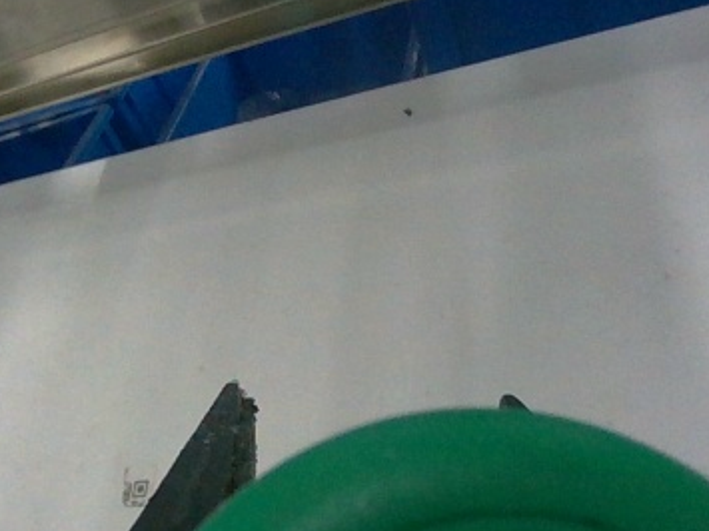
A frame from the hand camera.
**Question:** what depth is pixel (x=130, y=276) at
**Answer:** 44.9 cm.

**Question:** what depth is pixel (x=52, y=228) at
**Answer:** 51.0 cm.

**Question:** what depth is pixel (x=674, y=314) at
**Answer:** 31.2 cm.

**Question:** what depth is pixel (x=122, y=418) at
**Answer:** 39.3 cm.

